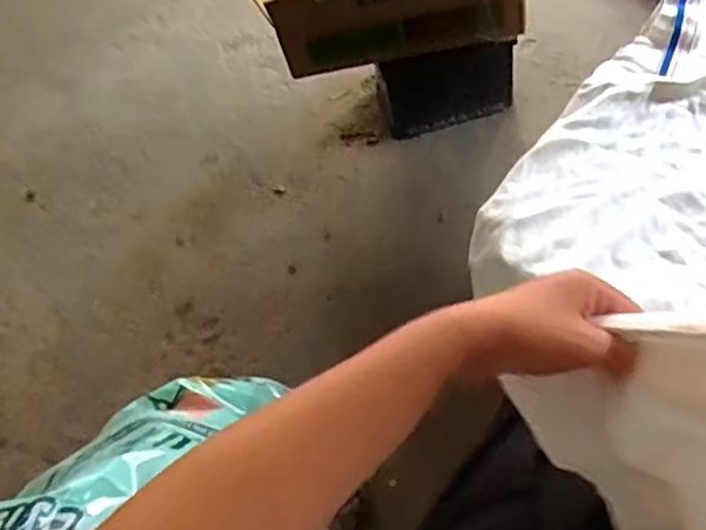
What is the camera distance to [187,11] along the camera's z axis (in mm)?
1491

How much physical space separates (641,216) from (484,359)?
0.876ft

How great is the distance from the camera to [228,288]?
116.1 centimetres

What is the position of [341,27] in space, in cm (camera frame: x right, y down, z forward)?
(-1.6, -34.5, 99.4)

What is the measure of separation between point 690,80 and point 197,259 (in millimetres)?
814

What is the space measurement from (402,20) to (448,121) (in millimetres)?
257

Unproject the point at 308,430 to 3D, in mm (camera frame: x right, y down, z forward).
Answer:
(-21, 81, 358)

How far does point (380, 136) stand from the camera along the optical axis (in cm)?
125.7

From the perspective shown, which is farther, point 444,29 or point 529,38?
point 529,38

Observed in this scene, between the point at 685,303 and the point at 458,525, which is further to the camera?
the point at 458,525

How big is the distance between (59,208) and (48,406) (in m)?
0.350

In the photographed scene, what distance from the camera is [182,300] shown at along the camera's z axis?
1.162m

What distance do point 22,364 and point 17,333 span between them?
0.173 ft

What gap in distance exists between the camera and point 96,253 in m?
1.189

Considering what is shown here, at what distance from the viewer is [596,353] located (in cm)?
39.1

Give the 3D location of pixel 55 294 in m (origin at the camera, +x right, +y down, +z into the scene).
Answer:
(-0.473, 0.043, 1.165)

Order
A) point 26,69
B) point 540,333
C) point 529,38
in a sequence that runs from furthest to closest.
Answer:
1. point 26,69
2. point 529,38
3. point 540,333

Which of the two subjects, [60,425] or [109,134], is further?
[109,134]

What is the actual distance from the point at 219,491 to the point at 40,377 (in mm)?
900

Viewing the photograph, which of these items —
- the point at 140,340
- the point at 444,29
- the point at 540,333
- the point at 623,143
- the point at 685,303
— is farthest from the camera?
the point at 140,340

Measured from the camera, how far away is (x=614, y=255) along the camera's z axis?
564 mm

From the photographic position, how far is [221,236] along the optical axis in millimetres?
1197

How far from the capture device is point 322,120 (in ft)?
4.202
